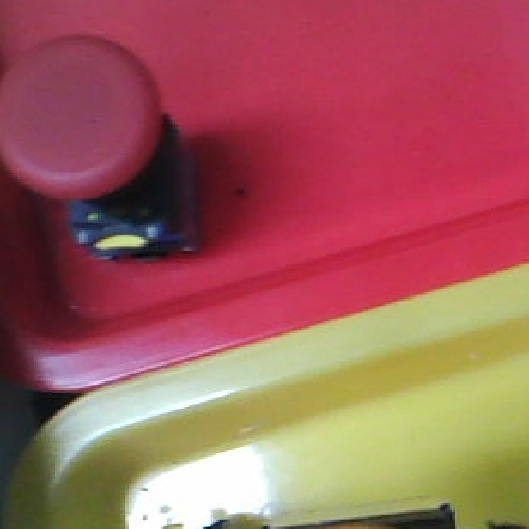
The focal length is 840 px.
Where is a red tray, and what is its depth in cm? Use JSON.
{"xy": [401, 138], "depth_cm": 28.0}
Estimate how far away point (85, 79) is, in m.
0.20
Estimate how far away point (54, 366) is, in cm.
23.6
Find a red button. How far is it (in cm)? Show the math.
Position in the image: (76, 117)
Opposite edges: (76, 36), (76, 198)
Size in the image = 198 - 36 = 162 px
Physical size ≈ 4.0 cm
Distance = focal length * physical size / size in the image = 840 * 4.0 / 162 = 20.7 cm
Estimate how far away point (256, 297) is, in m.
0.25
